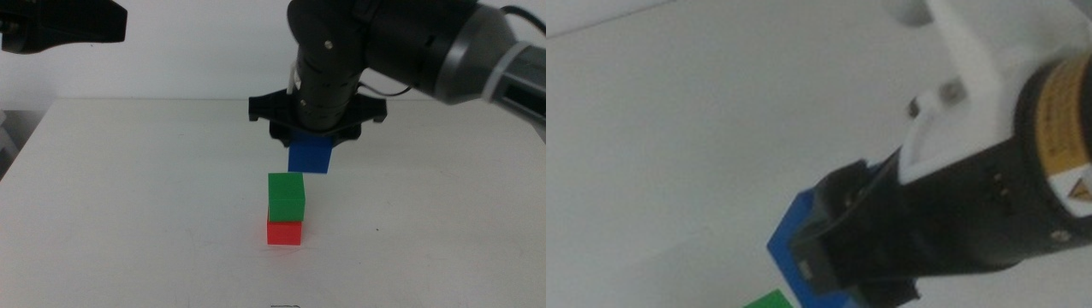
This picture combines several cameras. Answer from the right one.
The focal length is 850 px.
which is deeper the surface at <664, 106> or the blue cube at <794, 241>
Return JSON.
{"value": "surface at <664, 106>"}
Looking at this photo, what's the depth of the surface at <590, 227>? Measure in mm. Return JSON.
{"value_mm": 592}
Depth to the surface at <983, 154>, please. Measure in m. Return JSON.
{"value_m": 0.272}
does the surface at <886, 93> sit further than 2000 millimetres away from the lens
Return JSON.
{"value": false}
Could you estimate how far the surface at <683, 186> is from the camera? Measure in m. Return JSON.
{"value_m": 0.634}
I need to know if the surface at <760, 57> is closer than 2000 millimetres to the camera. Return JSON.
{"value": true}
